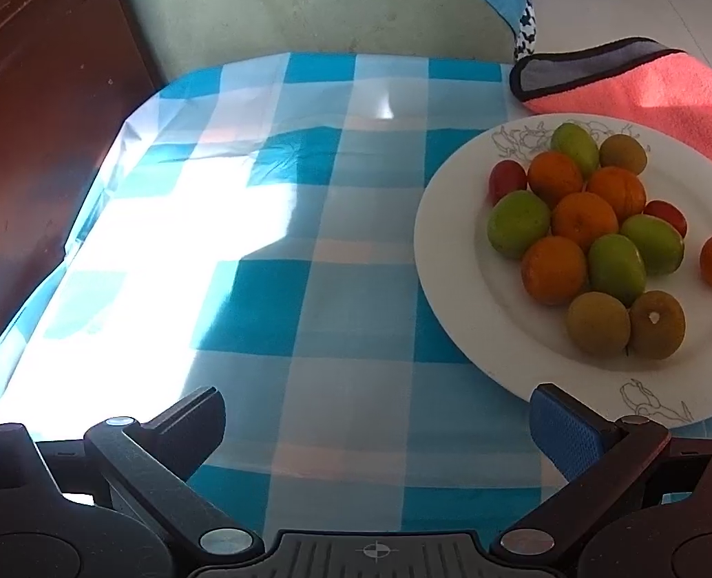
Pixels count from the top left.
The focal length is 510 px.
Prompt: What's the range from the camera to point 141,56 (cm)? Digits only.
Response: 39.1

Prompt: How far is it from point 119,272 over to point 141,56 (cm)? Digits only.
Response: 22.1

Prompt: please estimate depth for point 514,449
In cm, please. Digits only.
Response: 20.1

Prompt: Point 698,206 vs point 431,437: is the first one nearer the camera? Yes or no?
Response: No.

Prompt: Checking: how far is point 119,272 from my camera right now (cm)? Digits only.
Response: 29.4

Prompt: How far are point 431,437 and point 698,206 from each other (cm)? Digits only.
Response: 20.3

